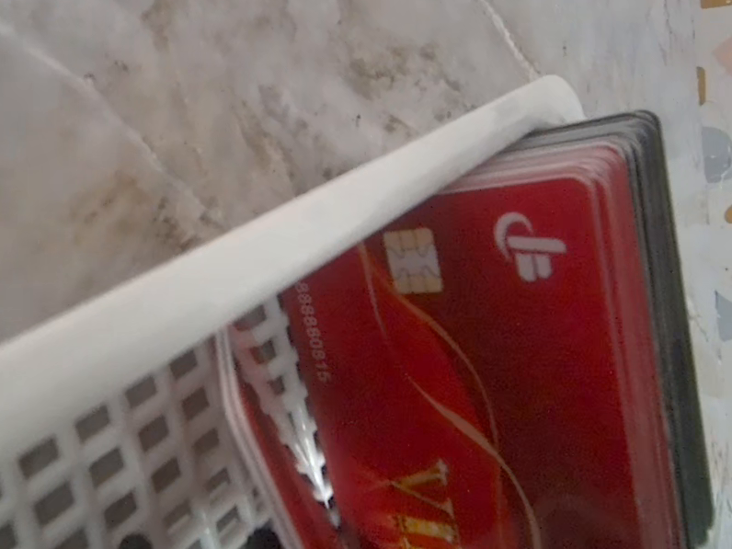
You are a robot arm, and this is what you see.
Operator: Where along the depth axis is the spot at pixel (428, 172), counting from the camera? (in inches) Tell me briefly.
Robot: The spot at pixel (428, 172) is at a depth of 3.7 inches.
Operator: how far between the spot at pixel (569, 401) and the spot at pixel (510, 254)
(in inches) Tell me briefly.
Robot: distance from the spot at pixel (569, 401) to the spot at pixel (510, 254) is roughly 0.9 inches
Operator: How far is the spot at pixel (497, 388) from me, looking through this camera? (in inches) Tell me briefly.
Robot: The spot at pixel (497, 388) lies at roughly 4.4 inches from the camera.
